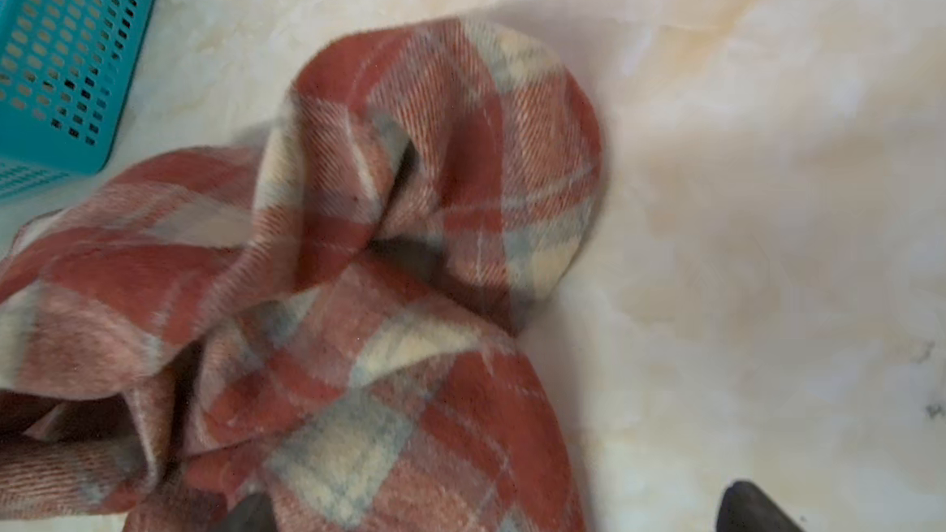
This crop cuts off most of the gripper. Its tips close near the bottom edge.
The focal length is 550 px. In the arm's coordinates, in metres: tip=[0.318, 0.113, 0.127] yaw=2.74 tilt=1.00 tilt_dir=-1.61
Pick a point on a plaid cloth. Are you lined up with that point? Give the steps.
Plaid cloth: at (414, 196)
Spot straight below the gripper: (654, 496)
Gap right in the image ≈ -0.062 m
Gap up in the image ≈ 0.094 m
Image right, in the arm's axes = (cos(yaw), sin(yaw)) = (cos(2.74), sin(2.74)) = (-0.920, 0.391)
Image up, in the arm's axes = (-sin(yaw), cos(yaw)) = (-0.391, -0.920)
Move = gap right × image right + gap up × image up = -0.062 × (-0.920, 0.391) + 0.094 × (-0.391, -0.920) = (0.020, -0.111) m
Goal = tip + move = (0.318, 0.113) + (0.020, -0.111) = (0.338, 0.002) m
Distance to move = √(0.020² + (-0.111)²) = 0.113 m
Lined up (within 0.02 m)? 0.113 ≥ 0.02, so no
